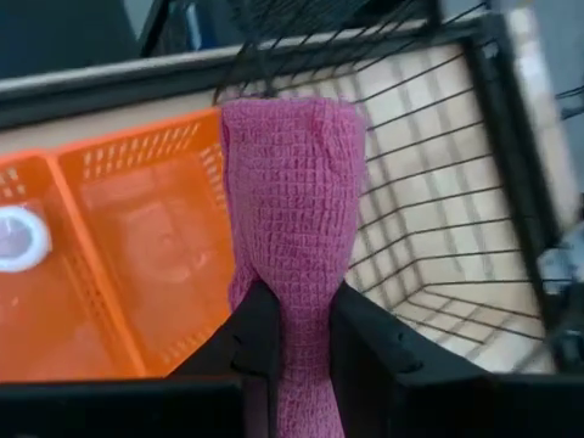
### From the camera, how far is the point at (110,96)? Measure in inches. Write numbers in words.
Ten inches

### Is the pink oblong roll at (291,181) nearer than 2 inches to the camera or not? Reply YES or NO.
NO

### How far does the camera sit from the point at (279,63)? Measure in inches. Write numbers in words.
Thirteen inches

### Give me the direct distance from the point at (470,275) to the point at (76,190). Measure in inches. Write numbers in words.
Sixteen inches

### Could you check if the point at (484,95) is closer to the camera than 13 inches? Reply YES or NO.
NO

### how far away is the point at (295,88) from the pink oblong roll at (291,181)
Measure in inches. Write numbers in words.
Eleven inches

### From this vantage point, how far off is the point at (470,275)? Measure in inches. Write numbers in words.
Eighteen inches

